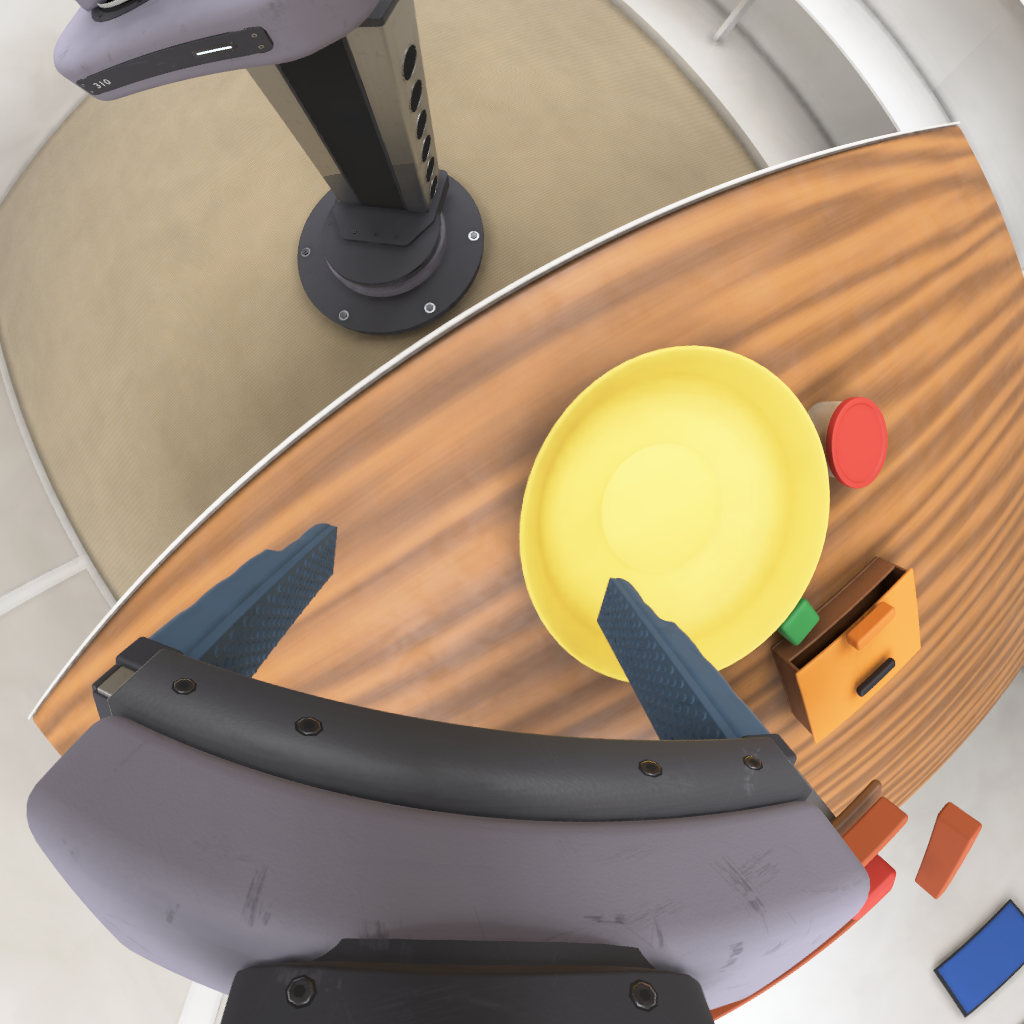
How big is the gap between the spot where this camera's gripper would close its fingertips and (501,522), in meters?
0.165

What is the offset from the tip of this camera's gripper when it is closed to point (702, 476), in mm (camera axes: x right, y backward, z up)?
(184, -160, 61)

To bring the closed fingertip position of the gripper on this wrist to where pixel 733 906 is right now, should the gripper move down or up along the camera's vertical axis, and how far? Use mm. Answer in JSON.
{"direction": "down", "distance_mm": 22}

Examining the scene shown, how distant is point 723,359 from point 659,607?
216 mm

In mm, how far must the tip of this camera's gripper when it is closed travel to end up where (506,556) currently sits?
171

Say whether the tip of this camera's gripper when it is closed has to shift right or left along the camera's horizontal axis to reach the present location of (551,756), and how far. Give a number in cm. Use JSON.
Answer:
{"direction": "right", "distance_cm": 2.6}

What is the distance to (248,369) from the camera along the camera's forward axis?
102.6 cm

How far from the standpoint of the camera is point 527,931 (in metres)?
0.035

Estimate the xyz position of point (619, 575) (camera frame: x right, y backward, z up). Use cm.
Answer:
(9.2, -37.5, -5.4)

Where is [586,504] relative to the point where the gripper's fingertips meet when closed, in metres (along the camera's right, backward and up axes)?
(0.079, -0.152, 0.036)

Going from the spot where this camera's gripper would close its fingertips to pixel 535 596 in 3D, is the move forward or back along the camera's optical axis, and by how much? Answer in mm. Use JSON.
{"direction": "forward", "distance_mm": 100}

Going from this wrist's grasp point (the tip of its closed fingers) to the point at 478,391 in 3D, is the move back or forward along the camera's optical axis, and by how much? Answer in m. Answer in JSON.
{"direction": "forward", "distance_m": 0.138}

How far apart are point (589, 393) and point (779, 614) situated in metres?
0.250

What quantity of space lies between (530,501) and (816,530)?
0.812ft

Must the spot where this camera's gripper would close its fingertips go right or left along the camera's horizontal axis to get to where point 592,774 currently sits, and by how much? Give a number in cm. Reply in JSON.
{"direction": "right", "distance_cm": 3.2}

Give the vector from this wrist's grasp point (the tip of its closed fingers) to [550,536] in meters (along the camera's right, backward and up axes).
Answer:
(0.049, -0.141, 0.011)

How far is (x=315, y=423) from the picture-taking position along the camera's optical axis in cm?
33.8

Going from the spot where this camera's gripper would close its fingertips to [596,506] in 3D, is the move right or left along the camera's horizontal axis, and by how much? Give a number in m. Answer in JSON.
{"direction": "right", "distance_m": 0.088}

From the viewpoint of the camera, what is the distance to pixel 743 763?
71 millimetres

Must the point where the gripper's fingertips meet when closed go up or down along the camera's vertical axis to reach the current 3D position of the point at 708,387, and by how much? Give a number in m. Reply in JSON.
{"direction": "up", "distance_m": 0.128}
